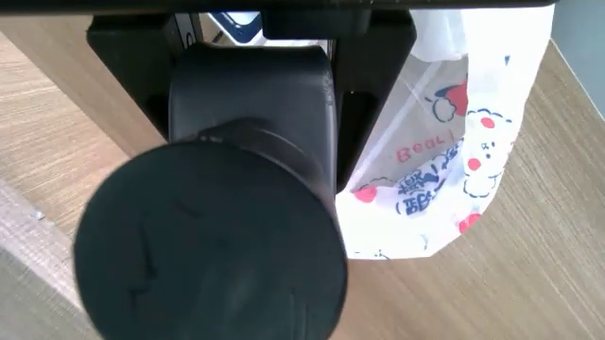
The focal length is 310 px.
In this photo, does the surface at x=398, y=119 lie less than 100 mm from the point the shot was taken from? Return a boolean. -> False
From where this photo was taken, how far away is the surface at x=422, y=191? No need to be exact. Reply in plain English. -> Somewhere near 339 mm.
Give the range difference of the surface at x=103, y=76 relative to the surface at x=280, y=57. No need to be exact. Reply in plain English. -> It's 304 mm deeper.
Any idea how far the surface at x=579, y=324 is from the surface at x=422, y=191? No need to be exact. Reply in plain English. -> 275 mm
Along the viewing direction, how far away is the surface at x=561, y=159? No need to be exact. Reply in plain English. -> It's 312 mm away.
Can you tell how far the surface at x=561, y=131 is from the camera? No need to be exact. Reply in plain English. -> Looks like 303 mm.
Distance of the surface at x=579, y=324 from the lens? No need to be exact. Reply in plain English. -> Its depth is about 381 mm.
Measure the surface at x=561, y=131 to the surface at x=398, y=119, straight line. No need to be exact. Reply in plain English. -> Roughly 158 mm.
